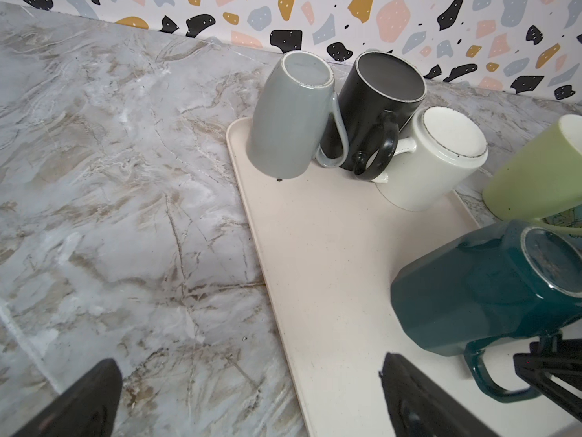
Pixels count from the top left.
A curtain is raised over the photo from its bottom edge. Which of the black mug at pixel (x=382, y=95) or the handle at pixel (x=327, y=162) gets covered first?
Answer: the handle
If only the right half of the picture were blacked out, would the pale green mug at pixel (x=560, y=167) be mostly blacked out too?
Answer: yes
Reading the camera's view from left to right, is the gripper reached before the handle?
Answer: yes
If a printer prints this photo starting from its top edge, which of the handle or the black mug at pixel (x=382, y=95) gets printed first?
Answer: the black mug
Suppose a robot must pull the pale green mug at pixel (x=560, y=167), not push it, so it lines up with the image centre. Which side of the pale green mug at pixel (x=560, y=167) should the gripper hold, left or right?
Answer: left
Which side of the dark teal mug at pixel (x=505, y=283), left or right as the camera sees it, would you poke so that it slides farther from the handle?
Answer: left
